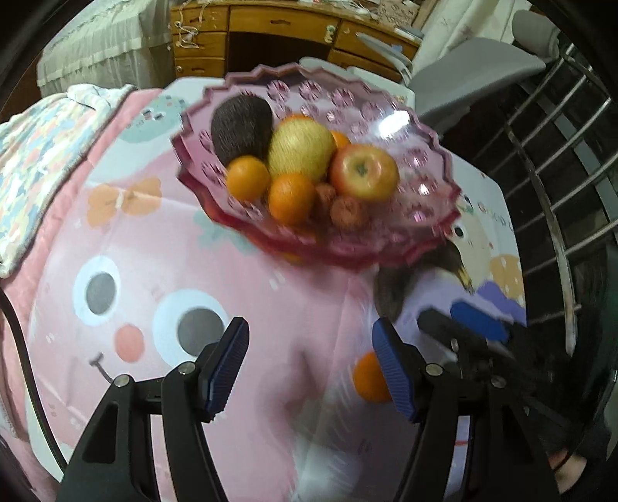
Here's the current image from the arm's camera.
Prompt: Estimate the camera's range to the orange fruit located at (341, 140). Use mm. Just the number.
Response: 218

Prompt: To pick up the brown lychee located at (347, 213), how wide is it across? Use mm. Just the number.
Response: 29

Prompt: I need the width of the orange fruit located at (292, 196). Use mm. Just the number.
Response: 34

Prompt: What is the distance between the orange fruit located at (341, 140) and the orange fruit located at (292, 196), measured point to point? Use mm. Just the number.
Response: 107

